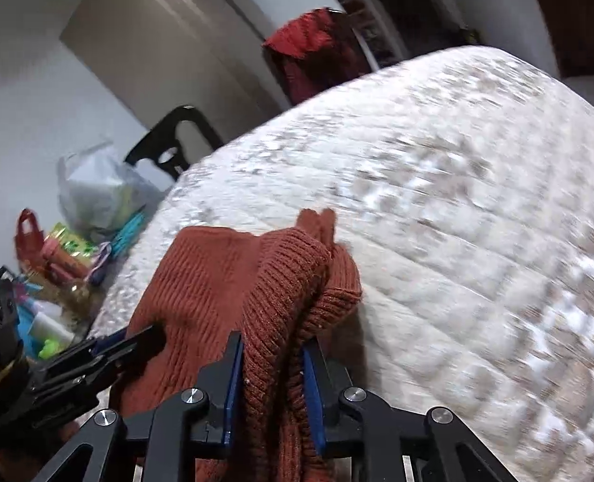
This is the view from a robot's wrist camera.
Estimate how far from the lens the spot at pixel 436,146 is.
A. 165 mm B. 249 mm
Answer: B.
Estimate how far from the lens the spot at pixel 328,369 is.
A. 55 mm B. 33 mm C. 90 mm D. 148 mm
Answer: C.
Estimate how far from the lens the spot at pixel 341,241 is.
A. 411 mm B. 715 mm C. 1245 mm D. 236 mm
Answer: D.
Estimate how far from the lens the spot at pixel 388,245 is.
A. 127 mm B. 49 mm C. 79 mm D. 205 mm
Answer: D.
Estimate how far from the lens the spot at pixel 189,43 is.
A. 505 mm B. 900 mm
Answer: B.
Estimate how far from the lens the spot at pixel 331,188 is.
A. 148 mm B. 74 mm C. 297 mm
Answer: C.
